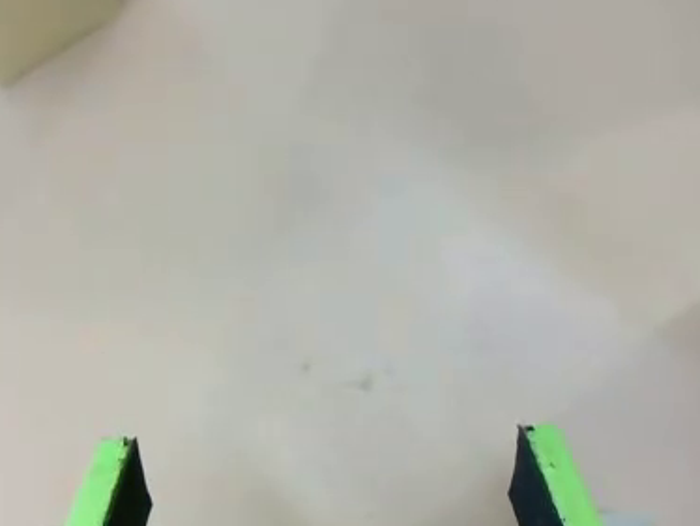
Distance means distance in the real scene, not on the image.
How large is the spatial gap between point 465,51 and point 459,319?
0.129 metres

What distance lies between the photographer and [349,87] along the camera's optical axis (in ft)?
1.034

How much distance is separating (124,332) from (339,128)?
0.135m

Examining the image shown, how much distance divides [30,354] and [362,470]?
163mm

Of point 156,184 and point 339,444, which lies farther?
point 156,184

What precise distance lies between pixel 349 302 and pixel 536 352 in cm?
8.1

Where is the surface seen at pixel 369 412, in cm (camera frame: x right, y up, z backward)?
(0.8, -6.1, -27.4)

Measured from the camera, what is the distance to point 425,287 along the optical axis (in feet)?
0.937

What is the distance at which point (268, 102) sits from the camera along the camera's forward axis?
31.8 cm

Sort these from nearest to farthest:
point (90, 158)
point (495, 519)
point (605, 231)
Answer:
1. point (495, 519)
2. point (605, 231)
3. point (90, 158)

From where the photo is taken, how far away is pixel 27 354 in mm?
296

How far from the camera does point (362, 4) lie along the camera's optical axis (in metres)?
0.328

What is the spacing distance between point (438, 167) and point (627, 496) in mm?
163

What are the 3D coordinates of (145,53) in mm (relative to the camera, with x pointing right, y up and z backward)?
(-105, 110, -334)

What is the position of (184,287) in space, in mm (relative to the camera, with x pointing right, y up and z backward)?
(-73, -11, -296)

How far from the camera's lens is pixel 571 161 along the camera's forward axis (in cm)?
29.4

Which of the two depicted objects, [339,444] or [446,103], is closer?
[339,444]

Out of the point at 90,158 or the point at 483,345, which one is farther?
the point at 90,158

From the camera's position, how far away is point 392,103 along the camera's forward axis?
0.310 m

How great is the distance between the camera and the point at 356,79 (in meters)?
0.316

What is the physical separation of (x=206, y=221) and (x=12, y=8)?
5.96 inches

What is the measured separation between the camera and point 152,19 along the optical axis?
340 mm

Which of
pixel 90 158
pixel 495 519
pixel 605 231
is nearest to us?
pixel 495 519
